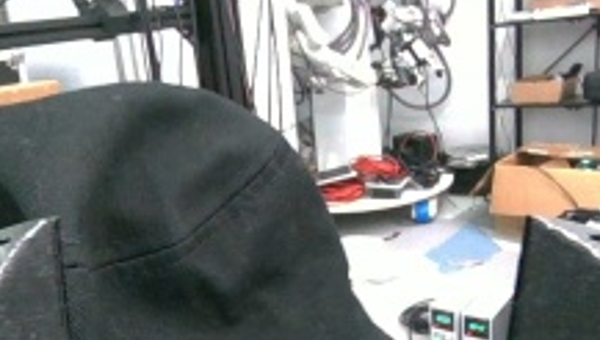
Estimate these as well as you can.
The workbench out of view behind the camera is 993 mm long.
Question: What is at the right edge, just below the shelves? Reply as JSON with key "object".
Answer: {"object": "cardboard box"}

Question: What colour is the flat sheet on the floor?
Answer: Blue

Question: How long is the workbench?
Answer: 993 mm

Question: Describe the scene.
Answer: A large piece of dark fabric with a curved seam, resembling a hat, fills the left foreground between two dark gripper jaws. Behind it is a cluttered workshop or lab with cables, equipment on a round-edged white platform, and shelving. The background is bright and somewhat blurry.

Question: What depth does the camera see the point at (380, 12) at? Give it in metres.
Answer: Approximately 3.2m.

